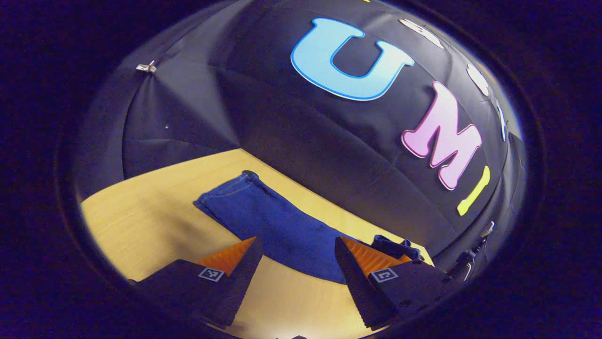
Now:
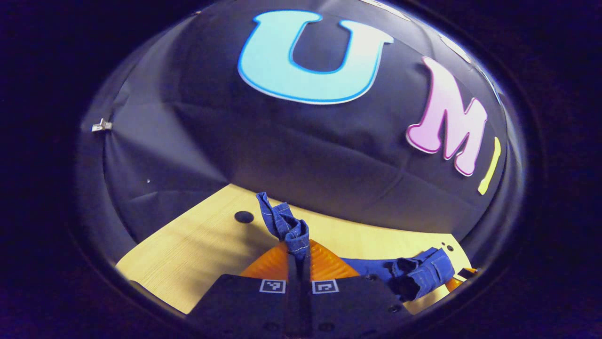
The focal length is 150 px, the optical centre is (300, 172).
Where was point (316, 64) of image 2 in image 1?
[348, 69]
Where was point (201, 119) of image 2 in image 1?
[238, 86]
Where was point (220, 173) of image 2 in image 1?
[235, 137]
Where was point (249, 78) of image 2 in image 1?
[295, 65]
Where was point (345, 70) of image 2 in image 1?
[368, 78]
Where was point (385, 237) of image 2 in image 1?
[365, 228]
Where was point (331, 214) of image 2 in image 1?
[322, 195]
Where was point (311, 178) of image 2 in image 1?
[316, 155]
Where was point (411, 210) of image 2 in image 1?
[393, 207]
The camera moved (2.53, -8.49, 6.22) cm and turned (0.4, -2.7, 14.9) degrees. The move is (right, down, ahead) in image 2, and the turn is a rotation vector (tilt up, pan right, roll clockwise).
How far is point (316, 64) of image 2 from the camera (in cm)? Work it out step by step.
Same point in image 1: (348, 69)
Lens distortion: too large to triangulate
Depth by eye: about 22.1 cm
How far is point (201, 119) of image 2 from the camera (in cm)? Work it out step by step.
Same point in image 1: (238, 86)
Lens distortion: too large to triangulate
Depth by eye: about 33.5 cm
